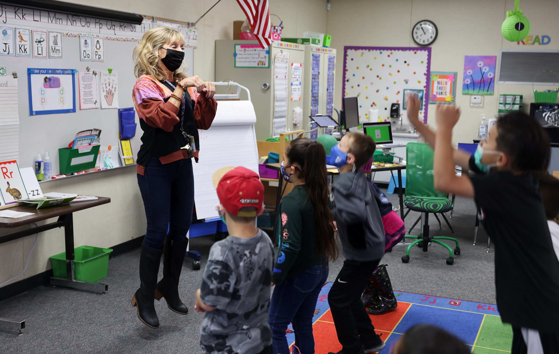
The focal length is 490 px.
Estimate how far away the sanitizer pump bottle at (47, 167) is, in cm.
333.2
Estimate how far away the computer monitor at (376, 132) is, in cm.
506.2
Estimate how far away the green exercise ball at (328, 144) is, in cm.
360.4
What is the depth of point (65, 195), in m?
3.205
